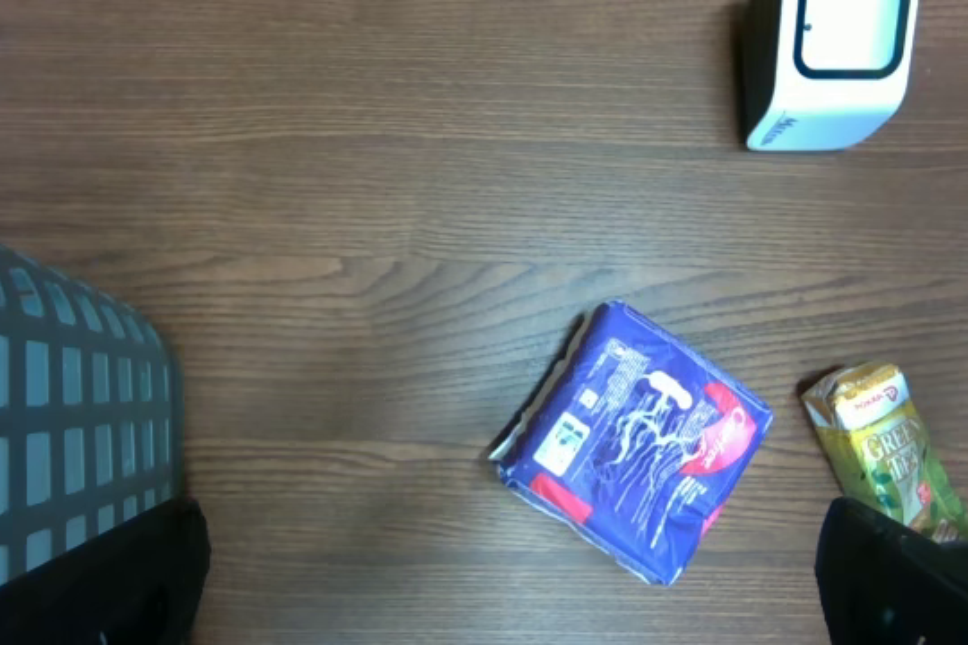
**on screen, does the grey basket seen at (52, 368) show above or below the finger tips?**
above

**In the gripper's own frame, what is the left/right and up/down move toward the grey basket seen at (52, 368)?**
left 18.0cm, then down 4.5cm

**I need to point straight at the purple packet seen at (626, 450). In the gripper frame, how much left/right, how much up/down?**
right 7.1cm, then down 14.1cm

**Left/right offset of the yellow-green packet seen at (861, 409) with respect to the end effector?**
right 22.8cm

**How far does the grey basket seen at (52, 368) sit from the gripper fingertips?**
about 22.6cm

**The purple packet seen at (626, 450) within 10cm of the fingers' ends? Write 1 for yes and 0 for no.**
0

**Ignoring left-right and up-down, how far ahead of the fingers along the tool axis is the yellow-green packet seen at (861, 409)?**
about 23.7cm

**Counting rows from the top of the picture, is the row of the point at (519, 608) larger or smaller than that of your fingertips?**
larger

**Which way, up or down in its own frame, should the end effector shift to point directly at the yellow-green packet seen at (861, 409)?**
down

